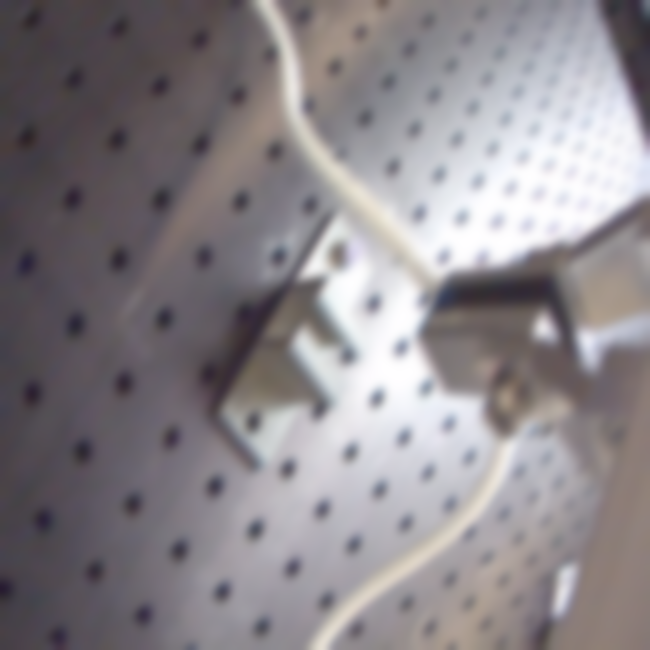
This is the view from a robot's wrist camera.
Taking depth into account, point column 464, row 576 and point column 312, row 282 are 18.0 cm apart.
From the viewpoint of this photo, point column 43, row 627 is 16.8 cm away.
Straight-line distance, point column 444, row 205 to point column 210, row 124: 14.2 cm.
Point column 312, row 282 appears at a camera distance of 21.8 cm.
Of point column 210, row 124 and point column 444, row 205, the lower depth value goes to point column 210, row 124.
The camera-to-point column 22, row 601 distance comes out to 16.4 cm.
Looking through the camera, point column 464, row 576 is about 30.7 cm away.
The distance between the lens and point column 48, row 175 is 17.2 cm.
